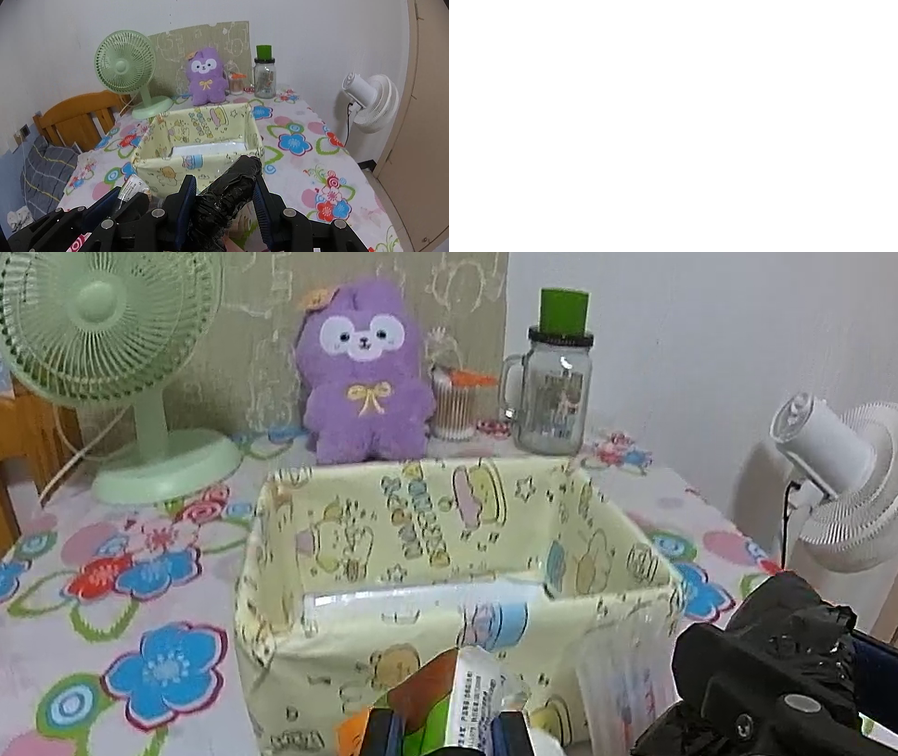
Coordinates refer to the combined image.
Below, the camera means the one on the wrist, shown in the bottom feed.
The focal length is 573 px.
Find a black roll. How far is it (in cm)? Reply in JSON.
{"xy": [797, 613], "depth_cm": 12.3}
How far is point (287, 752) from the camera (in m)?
0.241
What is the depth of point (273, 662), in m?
0.206
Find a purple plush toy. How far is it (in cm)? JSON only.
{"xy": [365, 368], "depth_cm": 55.7}
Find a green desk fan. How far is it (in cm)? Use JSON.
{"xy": [110, 321], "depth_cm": 37.6}
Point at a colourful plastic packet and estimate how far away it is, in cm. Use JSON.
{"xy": [467, 692], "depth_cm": 11.6}
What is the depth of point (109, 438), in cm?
62.5
